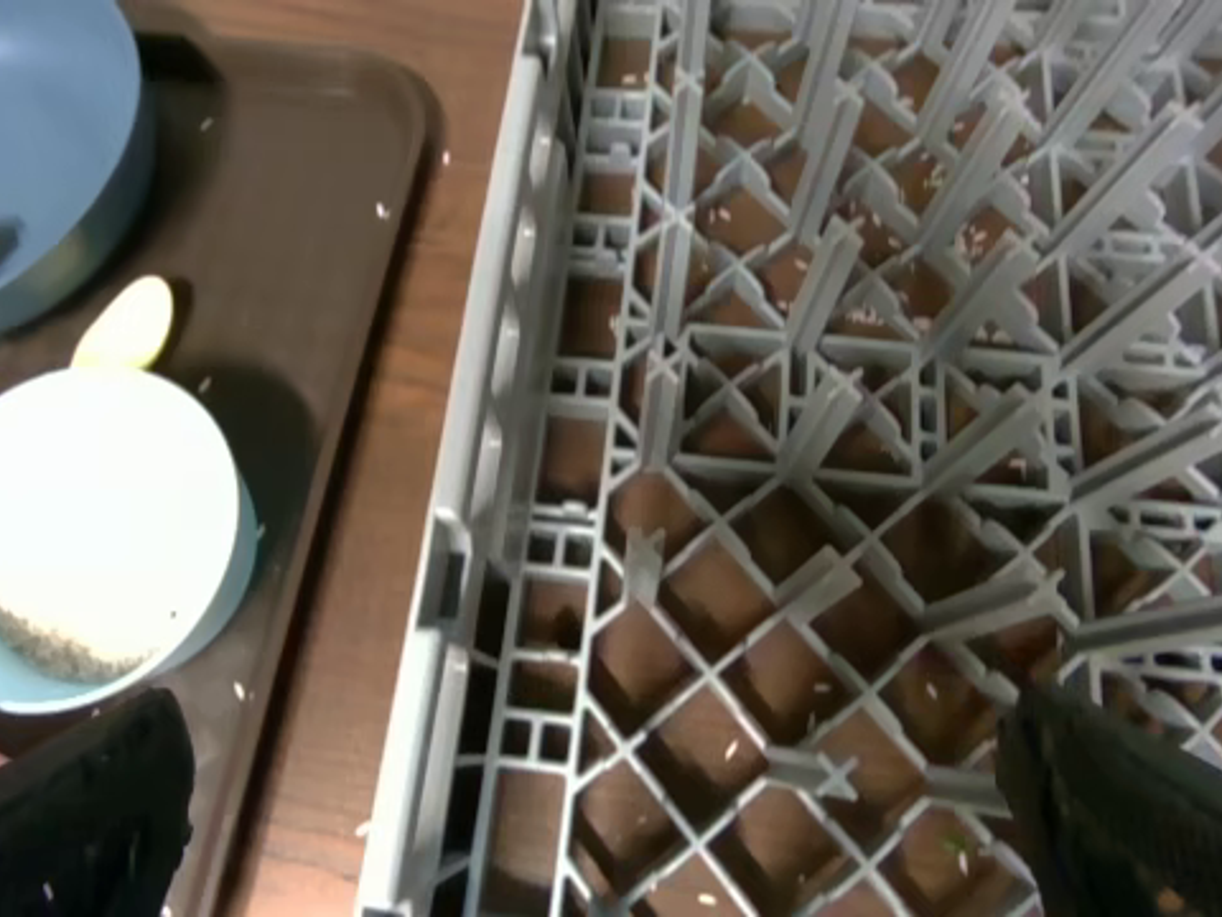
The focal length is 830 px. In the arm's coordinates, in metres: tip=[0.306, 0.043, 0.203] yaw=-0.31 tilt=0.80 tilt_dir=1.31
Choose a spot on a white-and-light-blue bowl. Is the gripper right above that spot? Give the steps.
White-and-light-blue bowl: pixel (98, 441)
Spot straight below the gripper: (612, 768)
Gap right in the image ≈ -0.193 m
Gap up in the image ≈ 0.115 m
Image right, in the arm's axes = (cos(yaw), sin(yaw)) = (cos(-0.31), sin(-0.31)) = (0.952, -0.305)
Image up, in the arm's axes = (-sin(yaw), cos(yaw)) = (0.305, 0.952)
Move = gap right · image right + gap up · image up = -0.193 · (0.952, -0.305) + 0.115 · (0.305, 0.952) = (-0.149, 0.168) m
Goal = tip + move = (0.306, 0.043) + (-0.149, 0.168) = (0.157, 0.211) m
Length of the move = √((-0.149)² + 0.168²) = 0.225 m
Lined up (within 0.02 m)? 0.225 ≥ 0.02, so no
